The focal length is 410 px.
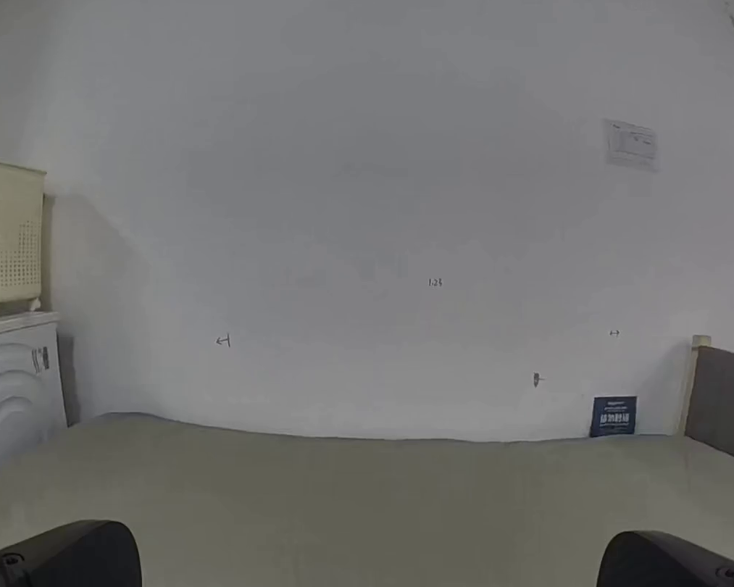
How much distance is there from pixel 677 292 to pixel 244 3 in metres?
1.806

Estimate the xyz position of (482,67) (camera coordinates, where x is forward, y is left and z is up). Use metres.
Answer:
(1.172, -0.364, 0.734)

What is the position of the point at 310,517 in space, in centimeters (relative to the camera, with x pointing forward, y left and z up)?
(69.9, 11.0, -42.4)

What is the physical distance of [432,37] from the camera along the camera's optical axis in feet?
3.849

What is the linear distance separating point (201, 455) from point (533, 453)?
90.3cm

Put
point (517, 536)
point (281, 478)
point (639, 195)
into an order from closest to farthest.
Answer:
point (517, 536), point (281, 478), point (639, 195)

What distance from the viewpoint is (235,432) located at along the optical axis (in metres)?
1.146

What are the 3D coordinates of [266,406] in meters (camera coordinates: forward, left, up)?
(1.222, 0.316, -0.347)

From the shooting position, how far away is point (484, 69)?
1.172 m

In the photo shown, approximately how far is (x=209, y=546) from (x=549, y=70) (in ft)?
5.175

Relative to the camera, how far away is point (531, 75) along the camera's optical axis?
116.7cm

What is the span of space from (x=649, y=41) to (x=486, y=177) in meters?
0.950

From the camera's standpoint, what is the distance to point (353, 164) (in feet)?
3.929

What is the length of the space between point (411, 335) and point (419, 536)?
2.092ft

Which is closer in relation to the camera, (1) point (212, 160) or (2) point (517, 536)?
(2) point (517, 536)

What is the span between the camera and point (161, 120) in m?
1.214

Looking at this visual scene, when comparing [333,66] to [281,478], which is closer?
[281,478]

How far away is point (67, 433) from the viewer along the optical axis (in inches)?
37.20

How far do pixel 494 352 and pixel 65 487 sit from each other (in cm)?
119.8

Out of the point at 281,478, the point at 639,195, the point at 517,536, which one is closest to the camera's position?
the point at 517,536

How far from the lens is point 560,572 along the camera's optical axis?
51.6 centimetres

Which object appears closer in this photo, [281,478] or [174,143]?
[281,478]

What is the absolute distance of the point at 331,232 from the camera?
1206 millimetres
